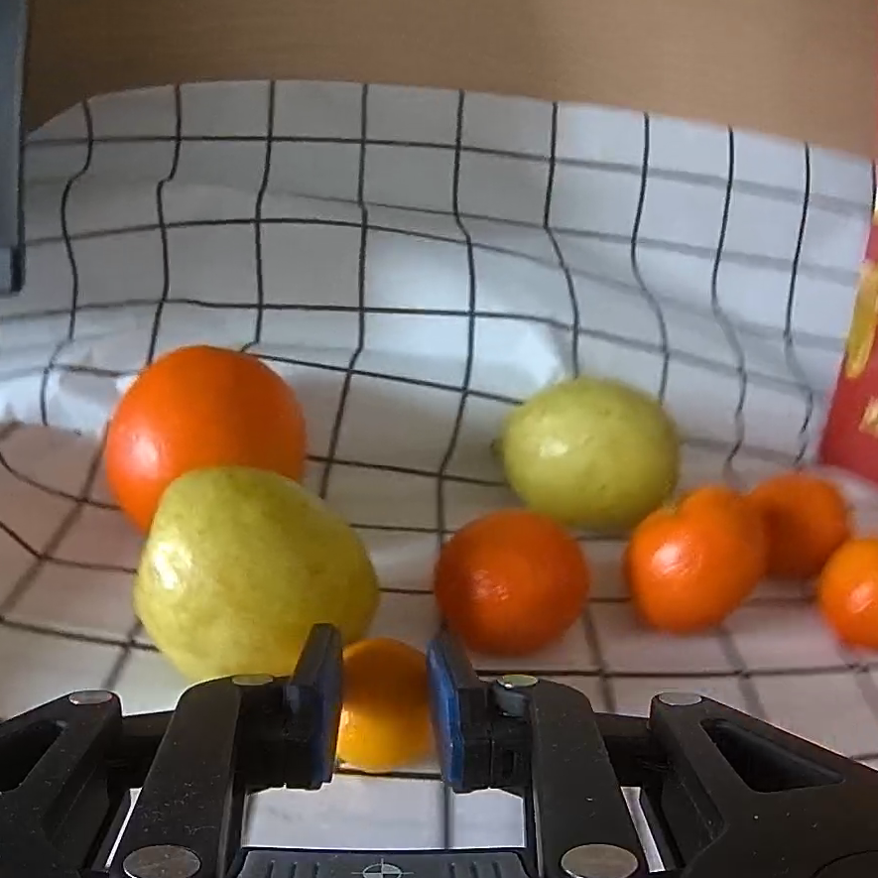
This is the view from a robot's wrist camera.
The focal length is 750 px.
To drag the mandarin seen at (512, 594) away from the yellow-green guava, should I pull it leftward in the picture?
no
Suppose this photo were printed on window glass so it reads correctly from indoors. Seen from indoors, is the yellow-green guava to the left or right of the mandarin seen at (512, 594)?
left
